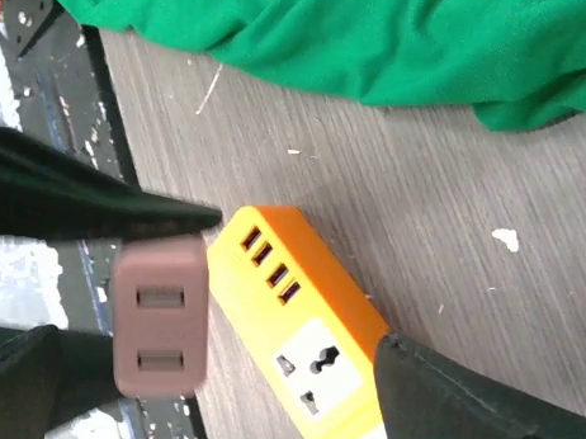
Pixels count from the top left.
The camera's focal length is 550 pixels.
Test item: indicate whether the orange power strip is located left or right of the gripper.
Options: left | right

right

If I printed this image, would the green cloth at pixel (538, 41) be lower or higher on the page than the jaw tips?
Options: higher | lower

higher

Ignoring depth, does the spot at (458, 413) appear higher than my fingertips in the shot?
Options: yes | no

no

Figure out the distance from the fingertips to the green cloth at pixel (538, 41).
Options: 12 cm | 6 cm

12 cm

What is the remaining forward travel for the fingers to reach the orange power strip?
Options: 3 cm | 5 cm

5 cm

